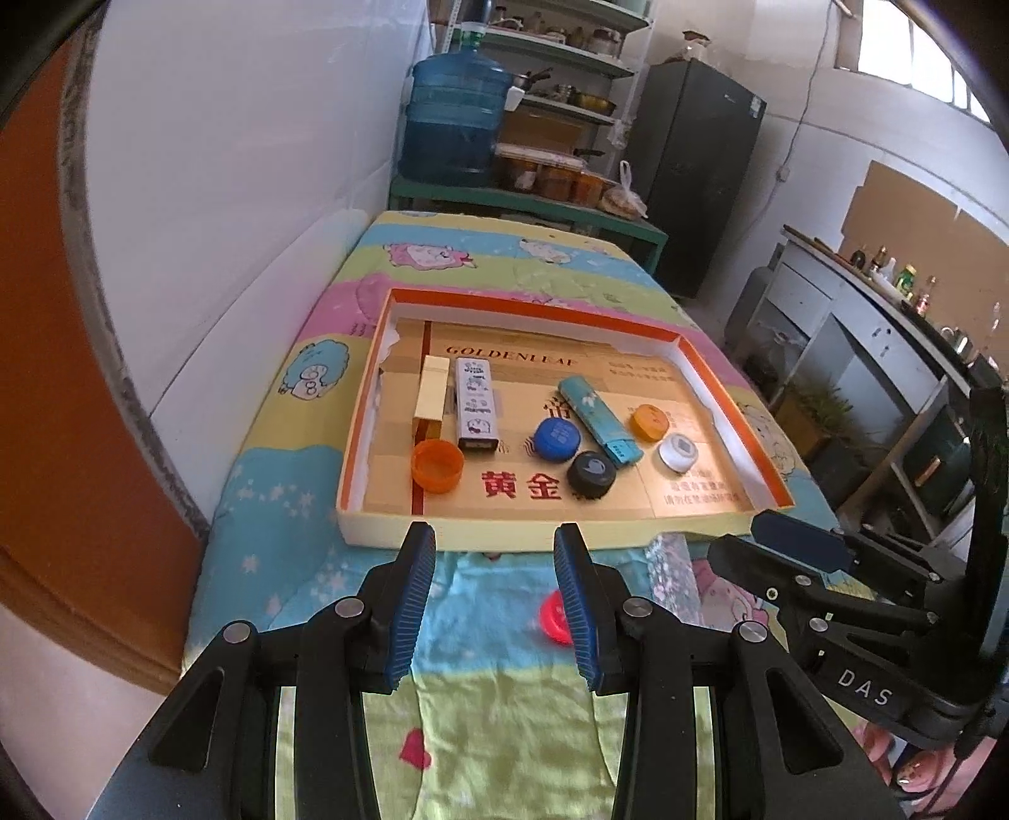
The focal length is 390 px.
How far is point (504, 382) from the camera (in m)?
0.296
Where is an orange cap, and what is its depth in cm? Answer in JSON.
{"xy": [436, 459], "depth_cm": 22.4}
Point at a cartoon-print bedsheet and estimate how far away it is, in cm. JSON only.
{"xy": [495, 727], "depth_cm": 13.4}
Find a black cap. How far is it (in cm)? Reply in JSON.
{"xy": [590, 474], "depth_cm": 23.5}
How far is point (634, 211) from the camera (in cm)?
98.0
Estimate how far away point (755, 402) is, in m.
0.387
